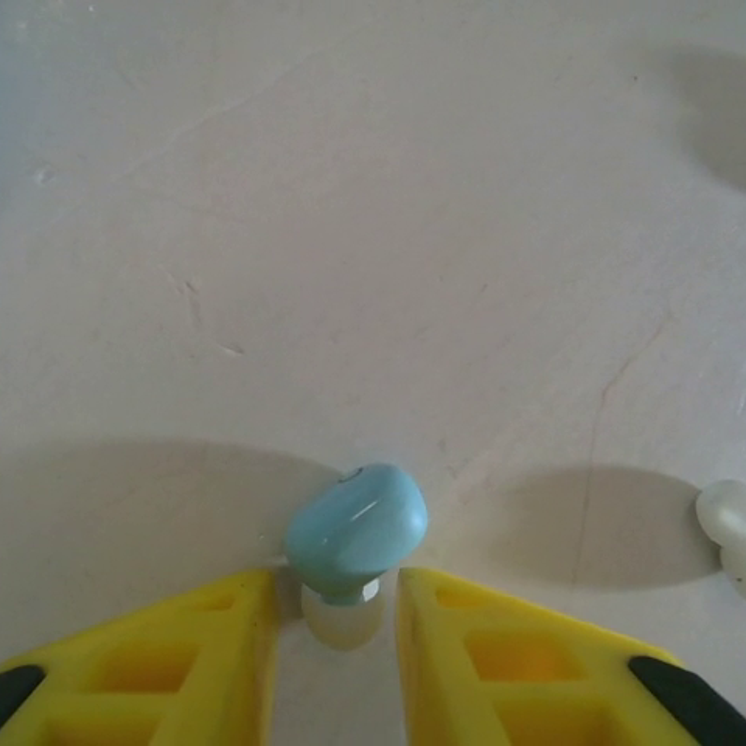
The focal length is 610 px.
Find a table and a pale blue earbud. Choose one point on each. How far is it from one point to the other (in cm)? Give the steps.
Table: pixel (341, 233), depth ≈ 9.5 cm
Pale blue earbud: pixel (358, 526), depth ≈ 8.6 cm
Difference in the image plane ≈ 4.3 cm
Depth difference = 9.5 - 8.6 = 0.9 cm
Distance = sqrt(difference in the image plane^2 + depth difference^2) = sqrt(4.3^2 + 0.9^2) = 4.4 cm
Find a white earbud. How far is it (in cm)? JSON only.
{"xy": [745, 533], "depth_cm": 10.2}
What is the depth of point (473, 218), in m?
0.100
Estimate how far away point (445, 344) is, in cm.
9.9
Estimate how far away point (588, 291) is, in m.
0.104
